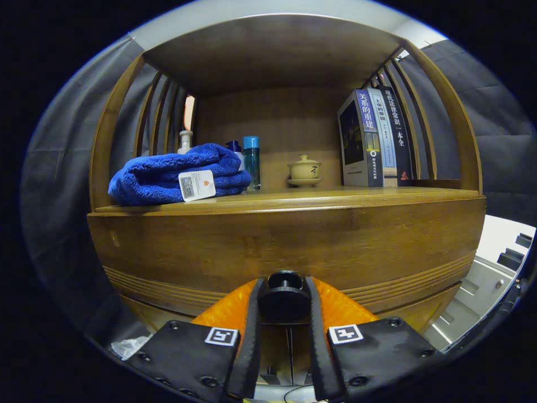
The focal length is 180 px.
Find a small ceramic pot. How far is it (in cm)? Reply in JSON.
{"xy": [303, 168], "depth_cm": 41.6}
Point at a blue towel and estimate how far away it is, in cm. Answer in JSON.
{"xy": [144, 185], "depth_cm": 14.3}
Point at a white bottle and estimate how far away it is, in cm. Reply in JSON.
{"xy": [186, 135], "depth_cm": 39.7}
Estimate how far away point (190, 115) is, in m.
0.456
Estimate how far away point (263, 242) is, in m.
0.148
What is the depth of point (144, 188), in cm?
14.2
